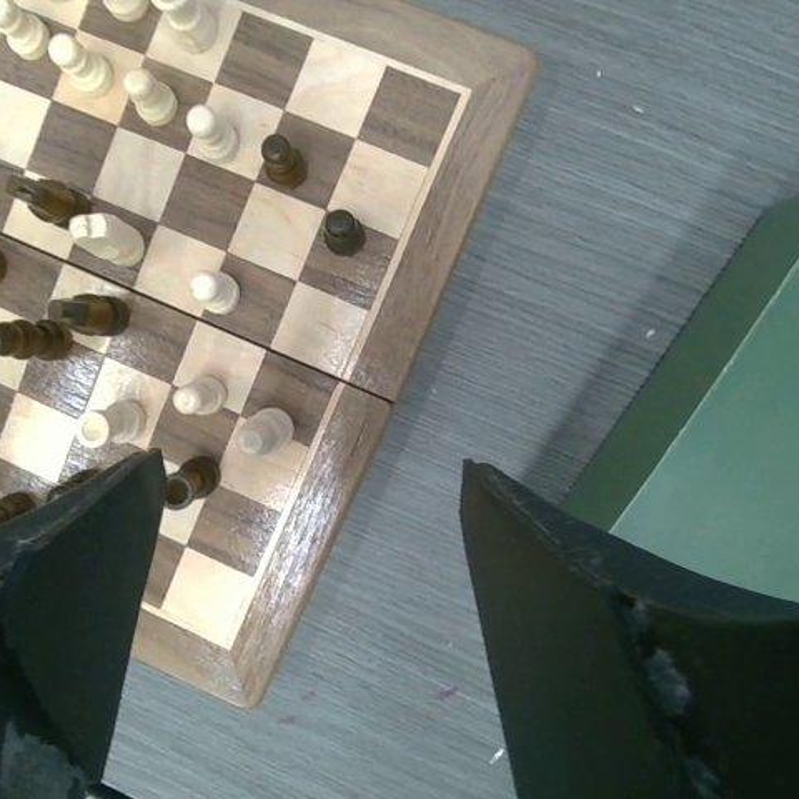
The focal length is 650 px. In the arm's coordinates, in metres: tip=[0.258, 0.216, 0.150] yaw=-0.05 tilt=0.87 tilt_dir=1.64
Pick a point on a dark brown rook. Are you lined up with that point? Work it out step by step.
Dark brown rook: pixel (90, 315)
Where the gripper would land if lowered straight down: (351, 441)
Error right in the image ≈ -0.089 m
Error up in the image ≈ 0.047 m
Image right, in the arm's axes = (cos(yaw), sin(yaw)) = (cos(-0.05), sin(-0.05)) = (0.999, -0.050)
Image up, in the arm's axes = (-sin(yaw), cos(yaw)) = (0.050, 0.999)
Move = error right × image right + error up × image up = -0.089 × (0.999, -0.050) + 0.047 × (0.050, 0.999) = (-0.087, 0.051) m
Goal = tip + move = (0.258, 0.216) + (-0.087, 0.051) = (0.171, 0.267) m
Length of the move = √((-0.087)² + 0.051²) = 0.101 m
Lined up (within 0.02 m)? 0.101 ≥ 0.02, so no
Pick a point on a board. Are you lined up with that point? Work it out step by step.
Board: pixel (401, 125)
Where the gripper would land if lowered straight down: (351, 441)
Error right in the image ≈ 0.020 m
Error up in the image ≈ 0.121 m
Image right, in the arm's axes = (cos(yaw), sin(yaw)) = (cos(-0.05), sin(-0.05)) = (0.999, -0.050)
Image up, in the arm's axes = (-sin(yaw), cos(yaw)) = (0.050, 0.999)
Move = error right × image right + error up × image up = 0.020 × (0.999, -0.050) + 0.121 × (0.050, 0.999) = (0.026, 0.120) m
Goal = tip + move = (0.258, 0.216) + (0.026, 0.120) = (0.284, 0.336) m
Length of the move = √(0.026² + 0.120²) = 0.123 m
Lined up (within 0.02 m)? 0.123 ≥ 0.02, so no
